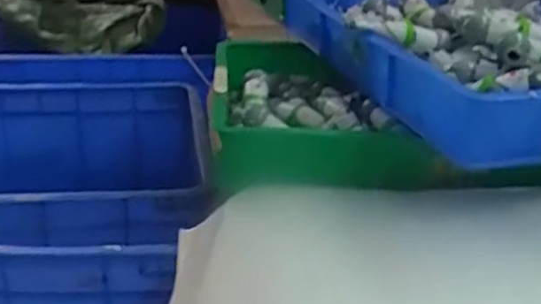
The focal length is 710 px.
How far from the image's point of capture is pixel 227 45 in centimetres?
104.6

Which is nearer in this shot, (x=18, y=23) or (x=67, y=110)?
(x=67, y=110)

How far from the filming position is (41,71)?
145.6cm

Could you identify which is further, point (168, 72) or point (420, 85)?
point (168, 72)

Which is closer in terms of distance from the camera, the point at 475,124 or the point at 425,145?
the point at 475,124

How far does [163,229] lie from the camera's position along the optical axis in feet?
3.116

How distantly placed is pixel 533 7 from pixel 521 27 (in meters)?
0.208

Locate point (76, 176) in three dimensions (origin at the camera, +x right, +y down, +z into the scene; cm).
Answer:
(-38.3, 4.8, 137.9)

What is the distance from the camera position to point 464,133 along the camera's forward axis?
708 mm

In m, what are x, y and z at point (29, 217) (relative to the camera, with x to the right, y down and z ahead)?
(-0.309, 0.085, 0.894)

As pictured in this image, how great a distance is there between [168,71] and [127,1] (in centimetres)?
54.2

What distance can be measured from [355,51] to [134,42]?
3.816ft

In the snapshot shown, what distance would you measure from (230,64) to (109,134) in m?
0.458

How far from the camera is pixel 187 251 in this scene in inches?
29.66

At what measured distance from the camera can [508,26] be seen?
0.813 m

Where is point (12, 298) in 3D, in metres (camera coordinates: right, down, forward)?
(-0.280, 0.159, 0.755)

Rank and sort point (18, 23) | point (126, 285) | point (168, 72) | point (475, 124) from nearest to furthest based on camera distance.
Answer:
point (475, 124)
point (126, 285)
point (168, 72)
point (18, 23)

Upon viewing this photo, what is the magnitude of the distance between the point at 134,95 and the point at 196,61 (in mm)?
164

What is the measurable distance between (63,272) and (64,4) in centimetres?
124.2

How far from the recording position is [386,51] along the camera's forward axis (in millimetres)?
799

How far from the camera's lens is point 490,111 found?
681 millimetres

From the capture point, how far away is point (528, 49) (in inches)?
30.14

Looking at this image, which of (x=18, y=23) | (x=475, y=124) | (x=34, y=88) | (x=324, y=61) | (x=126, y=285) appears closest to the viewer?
(x=475, y=124)
